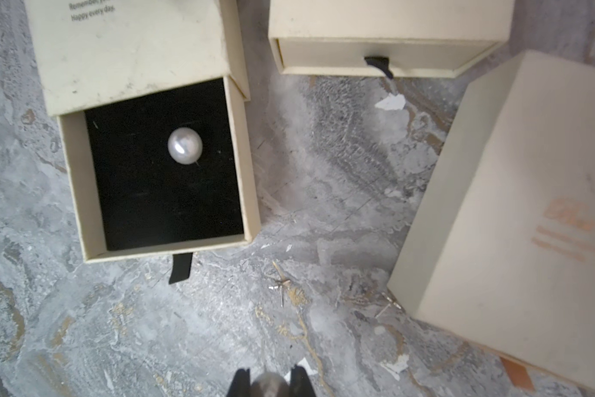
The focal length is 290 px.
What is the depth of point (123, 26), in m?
0.110
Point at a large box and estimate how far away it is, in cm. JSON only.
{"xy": [138, 43], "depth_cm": 11.0}
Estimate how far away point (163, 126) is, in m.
0.129
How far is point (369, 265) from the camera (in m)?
0.142
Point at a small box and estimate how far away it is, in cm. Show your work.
Location: (422, 16)
Endpoints: (269, 21), (511, 21)
Apparent span = 511 - 269 = 242 px
Physical span ~ 7.9 cm
Distance from the camera = focal length * physical span / apparent span = 290 * 7.9 / 242 = 9.5 cm
